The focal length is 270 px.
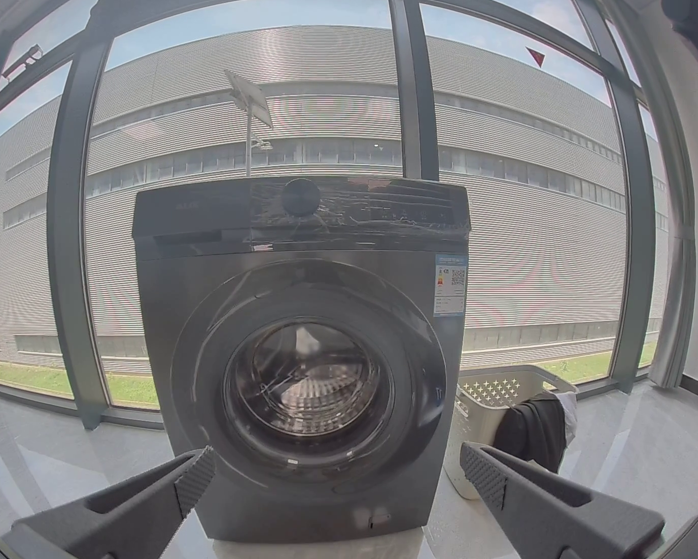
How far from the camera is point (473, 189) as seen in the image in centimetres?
101.4

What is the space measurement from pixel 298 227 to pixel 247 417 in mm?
380

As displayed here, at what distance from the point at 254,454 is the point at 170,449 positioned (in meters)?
0.699

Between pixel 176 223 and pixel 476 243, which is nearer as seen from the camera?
pixel 176 223

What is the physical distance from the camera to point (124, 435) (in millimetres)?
793

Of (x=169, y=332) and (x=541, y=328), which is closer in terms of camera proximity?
(x=169, y=332)

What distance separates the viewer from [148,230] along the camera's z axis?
1.215 feet

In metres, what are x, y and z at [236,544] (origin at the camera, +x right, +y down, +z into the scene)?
(-0.283, 0.671, 0.433)

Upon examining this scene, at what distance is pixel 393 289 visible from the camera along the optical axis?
398 mm

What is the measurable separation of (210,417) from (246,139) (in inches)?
37.70

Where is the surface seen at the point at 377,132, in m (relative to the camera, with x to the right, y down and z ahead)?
(0.115, -0.571, 0.973)

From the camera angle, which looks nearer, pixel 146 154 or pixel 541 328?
pixel 146 154

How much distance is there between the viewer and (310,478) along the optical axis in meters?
0.446

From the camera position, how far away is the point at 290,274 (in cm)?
38.6

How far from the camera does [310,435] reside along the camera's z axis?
1.670 ft

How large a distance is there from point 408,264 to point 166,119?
1.163 m

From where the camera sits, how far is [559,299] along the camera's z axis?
110.8 cm

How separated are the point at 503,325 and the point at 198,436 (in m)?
1.191

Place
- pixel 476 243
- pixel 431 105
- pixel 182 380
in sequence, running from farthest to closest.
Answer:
1. pixel 476 243
2. pixel 431 105
3. pixel 182 380

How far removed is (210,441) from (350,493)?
320 mm

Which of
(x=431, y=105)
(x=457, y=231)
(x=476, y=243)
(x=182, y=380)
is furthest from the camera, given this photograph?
(x=476, y=243)

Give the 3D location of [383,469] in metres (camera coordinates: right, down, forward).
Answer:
(0.076, 0.384, 0.453)

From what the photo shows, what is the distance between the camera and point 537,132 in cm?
103.2
